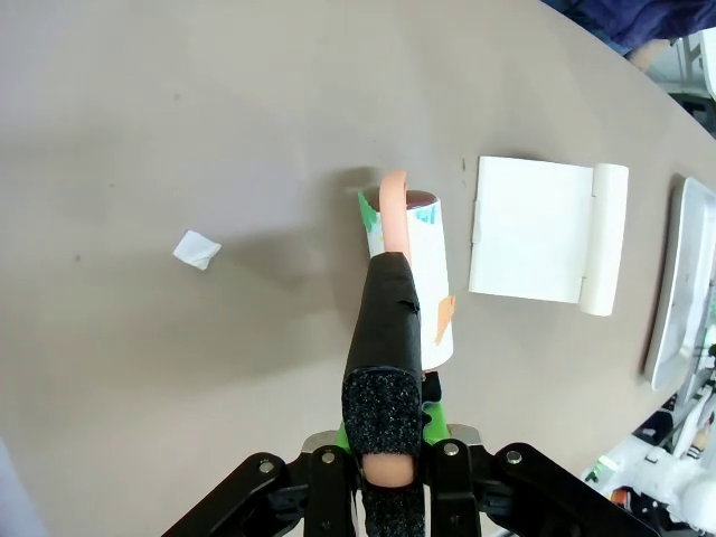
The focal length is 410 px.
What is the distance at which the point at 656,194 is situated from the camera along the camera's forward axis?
0.457m

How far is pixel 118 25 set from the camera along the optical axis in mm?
155

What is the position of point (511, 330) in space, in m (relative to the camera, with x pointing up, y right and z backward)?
(-0.050, 0.133, -0.339)

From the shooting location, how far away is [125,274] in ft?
0.613

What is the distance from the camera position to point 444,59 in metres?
0.252

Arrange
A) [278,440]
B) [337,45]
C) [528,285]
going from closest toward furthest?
[337,45] < [278,440] < [528,285]

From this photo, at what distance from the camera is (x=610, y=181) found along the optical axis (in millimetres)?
236

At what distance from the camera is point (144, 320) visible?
196mm

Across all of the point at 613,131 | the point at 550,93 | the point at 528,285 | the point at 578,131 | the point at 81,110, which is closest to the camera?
the point at 81,110

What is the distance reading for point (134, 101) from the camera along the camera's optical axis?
171mm

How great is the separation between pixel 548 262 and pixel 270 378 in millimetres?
207

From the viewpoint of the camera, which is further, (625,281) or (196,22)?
(625,281)

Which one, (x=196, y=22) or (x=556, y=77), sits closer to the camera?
(x=196, y=22)

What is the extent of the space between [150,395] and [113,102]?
0.161 meters

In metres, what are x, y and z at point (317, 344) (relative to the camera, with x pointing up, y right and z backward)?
(-0.044, -0.027, -0.249)

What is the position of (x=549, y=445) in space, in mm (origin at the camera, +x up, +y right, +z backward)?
(-211, 232, -431)

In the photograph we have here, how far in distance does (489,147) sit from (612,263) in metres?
0.124

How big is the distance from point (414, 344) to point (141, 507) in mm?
231

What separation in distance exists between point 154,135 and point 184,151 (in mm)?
18

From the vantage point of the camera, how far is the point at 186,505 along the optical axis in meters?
0.226

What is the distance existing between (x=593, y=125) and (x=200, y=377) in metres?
0.416

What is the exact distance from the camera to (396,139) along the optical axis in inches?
9.70

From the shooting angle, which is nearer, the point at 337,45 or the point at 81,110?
the point at 81,110
